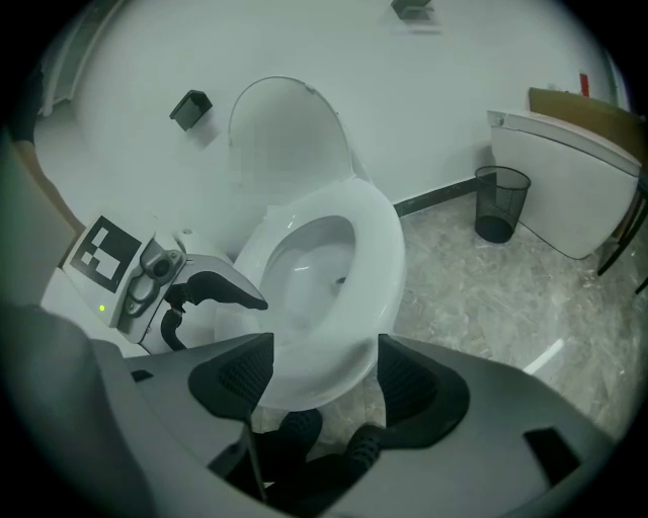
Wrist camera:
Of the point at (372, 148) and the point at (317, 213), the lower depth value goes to the point at (317, 213).
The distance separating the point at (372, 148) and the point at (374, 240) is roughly 27 inches.
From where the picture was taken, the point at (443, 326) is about 15 inches away.
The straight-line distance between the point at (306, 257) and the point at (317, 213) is 5 inches.
